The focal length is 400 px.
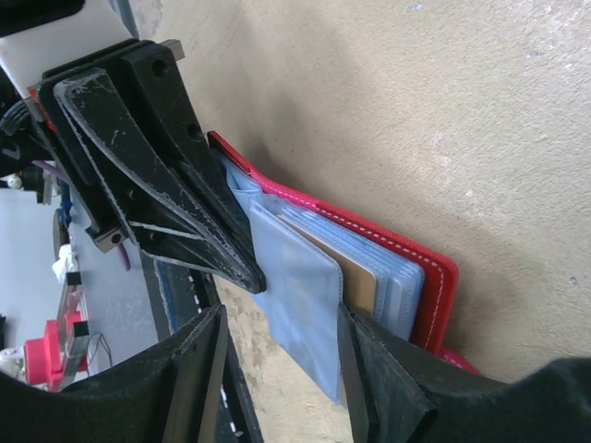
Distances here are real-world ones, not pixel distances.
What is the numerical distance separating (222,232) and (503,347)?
124mm

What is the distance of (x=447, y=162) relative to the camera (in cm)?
15.3

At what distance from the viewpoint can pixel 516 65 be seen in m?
0.13

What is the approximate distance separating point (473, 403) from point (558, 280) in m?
0.10

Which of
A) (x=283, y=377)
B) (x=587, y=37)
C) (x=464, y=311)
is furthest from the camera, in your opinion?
(x=283, y=377)

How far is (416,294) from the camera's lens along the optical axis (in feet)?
0.43

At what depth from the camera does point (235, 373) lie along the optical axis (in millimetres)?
314

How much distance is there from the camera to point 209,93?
31.5cm

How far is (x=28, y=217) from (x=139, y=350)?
283.4 cm

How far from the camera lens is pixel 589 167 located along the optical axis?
0.12m

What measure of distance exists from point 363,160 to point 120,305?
47.4 cm

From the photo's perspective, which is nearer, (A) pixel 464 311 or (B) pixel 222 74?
(A) pixel 464 311

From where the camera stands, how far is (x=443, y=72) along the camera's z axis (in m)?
0.15

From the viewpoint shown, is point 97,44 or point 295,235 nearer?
point 295,235

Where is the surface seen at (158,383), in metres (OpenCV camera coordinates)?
(-0.025, 0.030, 0.072)

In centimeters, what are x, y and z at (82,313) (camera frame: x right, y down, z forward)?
(-44.3, 19.1, 81.7)

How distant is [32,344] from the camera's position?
3.147ft

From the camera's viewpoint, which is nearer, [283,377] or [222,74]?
[283,377]

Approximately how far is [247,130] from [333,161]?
89 millimetres

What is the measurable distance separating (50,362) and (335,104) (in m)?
1.05

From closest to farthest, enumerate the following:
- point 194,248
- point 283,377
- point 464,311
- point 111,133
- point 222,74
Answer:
point 464,311 → point 111,133 → point 194,248 → point 283,377 → point 222,74

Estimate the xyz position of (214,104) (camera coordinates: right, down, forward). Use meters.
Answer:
(-0.062, -0.090, 0.308)

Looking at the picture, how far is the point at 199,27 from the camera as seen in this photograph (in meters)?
0.33
